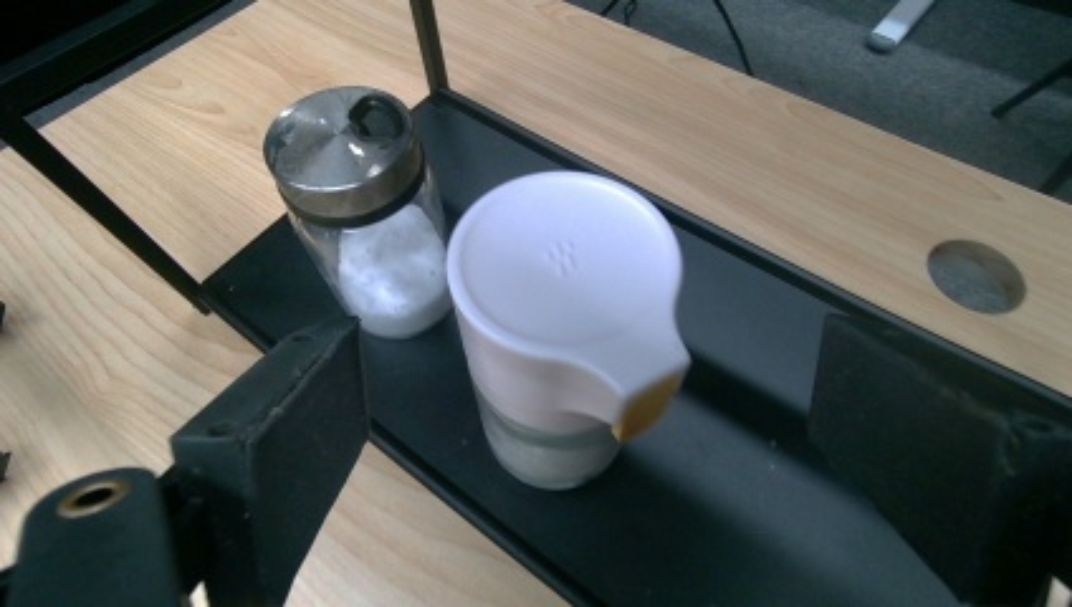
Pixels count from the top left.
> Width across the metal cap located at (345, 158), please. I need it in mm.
Looks like 51 mm.
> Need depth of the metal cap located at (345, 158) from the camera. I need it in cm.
Approximately 19.0 cm.
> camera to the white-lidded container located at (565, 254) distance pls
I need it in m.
Close to 0.141 m.
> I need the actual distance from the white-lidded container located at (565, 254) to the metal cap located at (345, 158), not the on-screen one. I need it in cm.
Roughly 9.6 cm.
